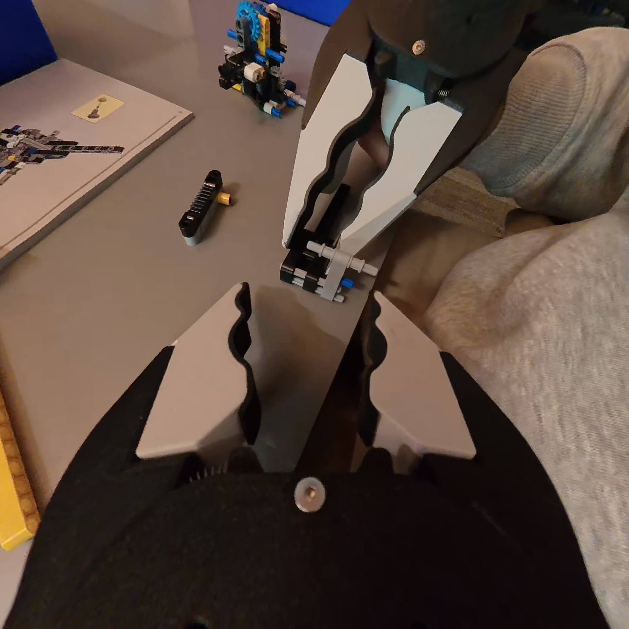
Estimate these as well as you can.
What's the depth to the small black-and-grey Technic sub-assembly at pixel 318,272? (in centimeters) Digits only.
15.8
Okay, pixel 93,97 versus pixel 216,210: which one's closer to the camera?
pixel 216,210
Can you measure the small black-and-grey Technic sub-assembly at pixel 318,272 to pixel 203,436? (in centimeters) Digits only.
11.3
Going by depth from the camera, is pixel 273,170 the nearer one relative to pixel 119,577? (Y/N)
N
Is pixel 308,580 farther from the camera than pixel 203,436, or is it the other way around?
pixel 203,436
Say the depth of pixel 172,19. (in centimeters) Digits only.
29.4
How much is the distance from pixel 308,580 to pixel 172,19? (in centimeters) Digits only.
47.5
